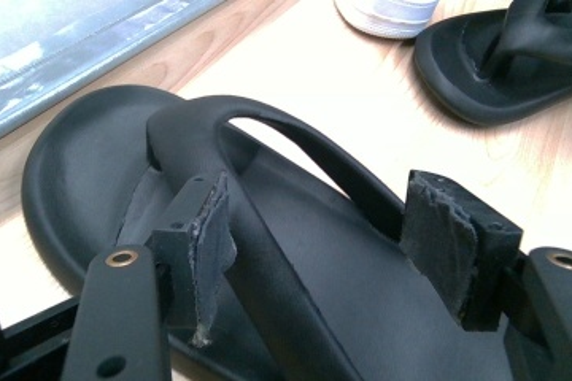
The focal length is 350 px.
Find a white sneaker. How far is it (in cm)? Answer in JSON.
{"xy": [391, 19], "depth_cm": 27.4}
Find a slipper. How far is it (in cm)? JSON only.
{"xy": [509, 59], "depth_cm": 28.3}
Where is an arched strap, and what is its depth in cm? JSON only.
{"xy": [185, 126], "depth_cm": 13.9}
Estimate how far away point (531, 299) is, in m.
0.06
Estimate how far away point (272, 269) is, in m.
0.12
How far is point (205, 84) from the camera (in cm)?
22.9
